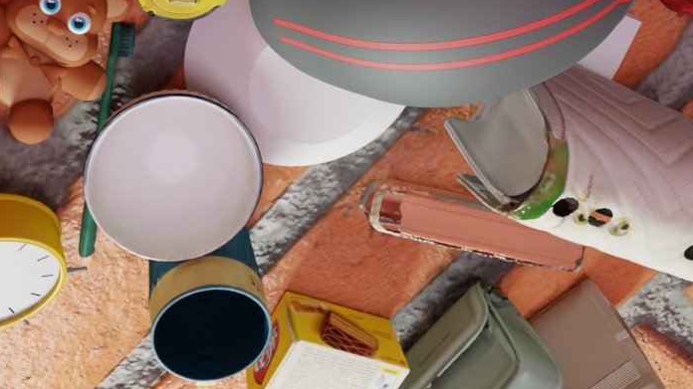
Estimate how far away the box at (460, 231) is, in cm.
73.3
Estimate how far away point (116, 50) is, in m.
0.636
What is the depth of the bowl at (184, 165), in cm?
62.9
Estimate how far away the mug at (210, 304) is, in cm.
66.6
